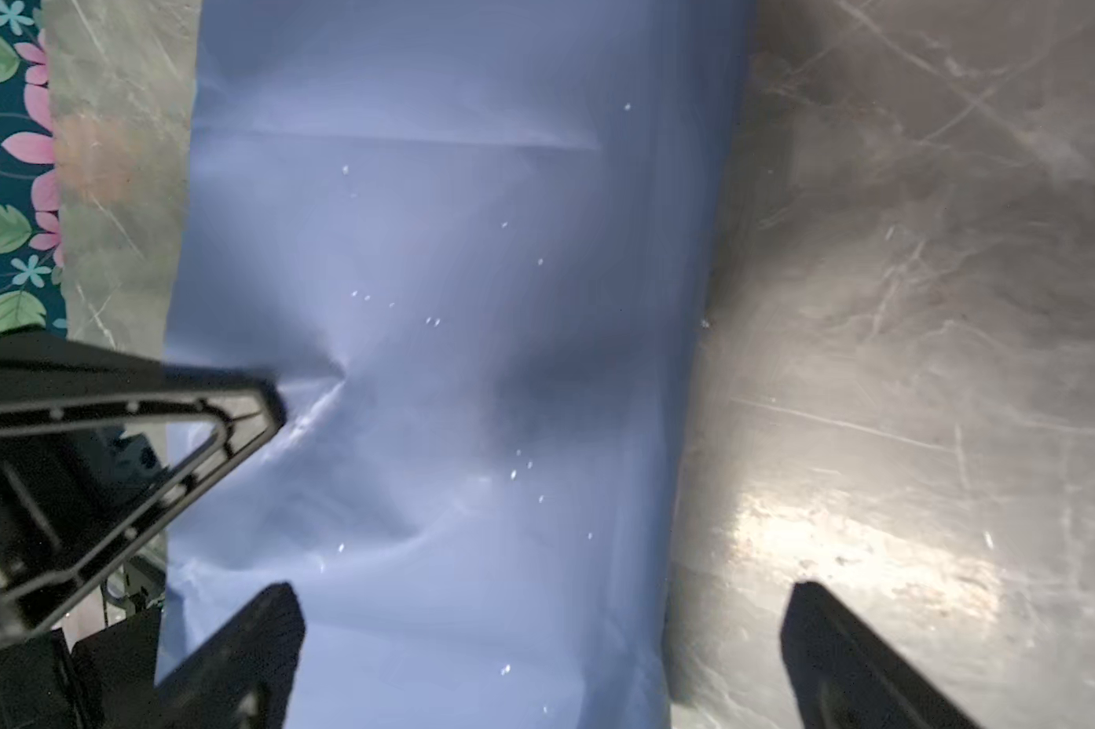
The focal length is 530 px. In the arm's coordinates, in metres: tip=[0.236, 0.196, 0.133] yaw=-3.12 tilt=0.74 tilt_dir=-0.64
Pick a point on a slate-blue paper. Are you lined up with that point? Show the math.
Slate-blue paper: pixel (470, 74)
Where the gripper would land if lowered vertically: (668, 493)
Gap right in the picture ~ -0.038 m
Gap up in the picture ~ 0.104 m
Picture right, in the arm's axes = (cos(yaw), sin(yaw)) = (cos(-3.12), sin(-3.12)) = (-1.000, -0.022)
Picture up, in the arm's axes = (-sin(yaw), cos(yaw)) = (0.022, -1.000)
Move = gap right * picture right + gap up * picture up = -0.038 * (-1.000, -0.022) + 0.104 * (0.022, -1.000) = (0.040, -0.103) m
New position = tip + move = (0.236, 0.196) + (0.040, -0.103) = (0.276, 0.093) m
Length of the move = sqrt(0.040**2 + (-0.103)**2) = 0.110 m
Lined up (within 0.02 m)? 0.110 >= 0.02, so no
